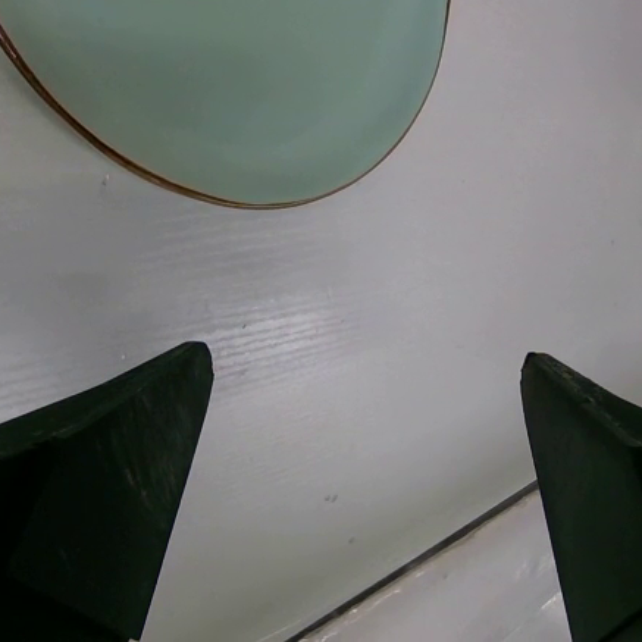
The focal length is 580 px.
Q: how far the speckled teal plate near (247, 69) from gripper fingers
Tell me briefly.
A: 0.149 m, roughly.
